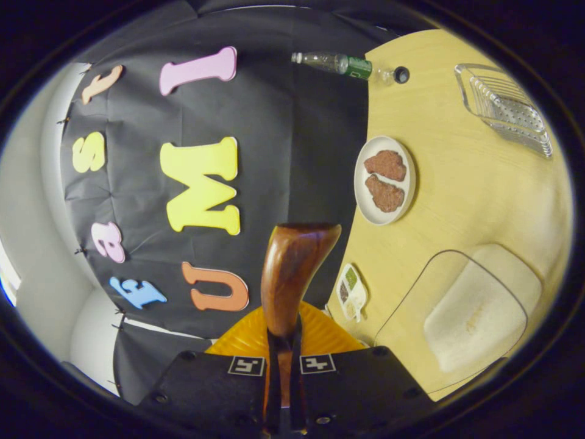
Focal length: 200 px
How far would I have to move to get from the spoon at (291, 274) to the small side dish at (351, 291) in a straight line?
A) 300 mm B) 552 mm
B
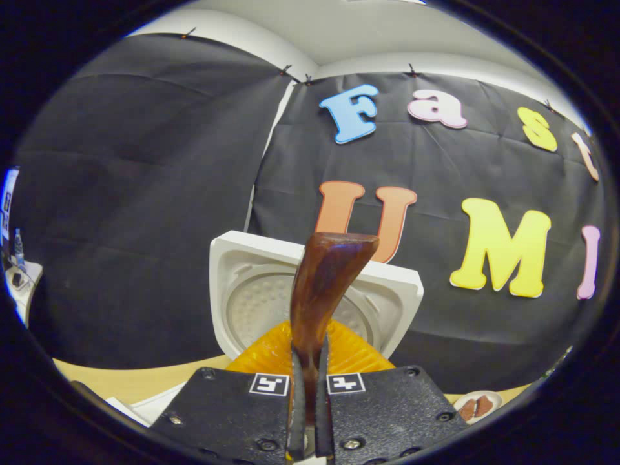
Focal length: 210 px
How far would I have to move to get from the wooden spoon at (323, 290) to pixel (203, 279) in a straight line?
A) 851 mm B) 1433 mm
A
